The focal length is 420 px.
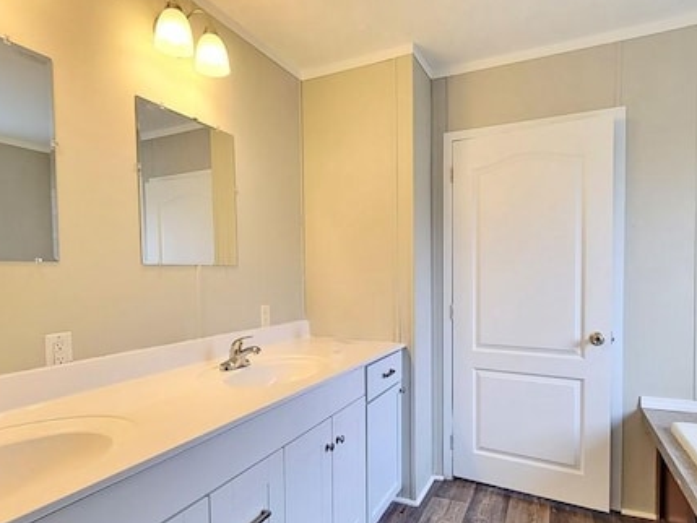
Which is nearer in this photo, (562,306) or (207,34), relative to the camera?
(207,34)

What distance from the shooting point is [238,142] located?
208cm

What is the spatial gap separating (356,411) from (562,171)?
1.57 meters

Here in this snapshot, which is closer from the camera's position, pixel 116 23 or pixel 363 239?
pixel 116 23

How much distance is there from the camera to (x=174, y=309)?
170 cm

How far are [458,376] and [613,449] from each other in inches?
32.7

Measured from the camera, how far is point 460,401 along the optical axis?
2.41 m

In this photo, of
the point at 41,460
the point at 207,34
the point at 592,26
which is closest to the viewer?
the point at 41,460

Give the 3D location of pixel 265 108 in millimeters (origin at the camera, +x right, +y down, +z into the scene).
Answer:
(-423, -778, 2268)

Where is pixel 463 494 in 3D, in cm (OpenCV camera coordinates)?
(64, 130, 225)

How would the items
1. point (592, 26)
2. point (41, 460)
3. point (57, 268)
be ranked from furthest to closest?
1. point (592, 26)
2. point (57, 268)
3. point (41, 460)

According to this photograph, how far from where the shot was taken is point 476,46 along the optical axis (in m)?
2.29

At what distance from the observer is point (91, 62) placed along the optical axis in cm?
147

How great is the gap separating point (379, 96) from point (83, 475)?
6.91 ft

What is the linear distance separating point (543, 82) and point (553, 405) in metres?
1.71

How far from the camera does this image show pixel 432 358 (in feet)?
7.96

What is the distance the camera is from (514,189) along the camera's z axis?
2.29m

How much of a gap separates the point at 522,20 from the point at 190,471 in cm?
228

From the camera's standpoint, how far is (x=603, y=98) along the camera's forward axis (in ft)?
7.11

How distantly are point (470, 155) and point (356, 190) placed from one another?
674 mm

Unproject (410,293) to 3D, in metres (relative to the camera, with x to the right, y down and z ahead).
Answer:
(0.32, 0.17, 2.18)

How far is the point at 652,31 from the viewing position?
2072 mm

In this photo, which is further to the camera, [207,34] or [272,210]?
[272,210]
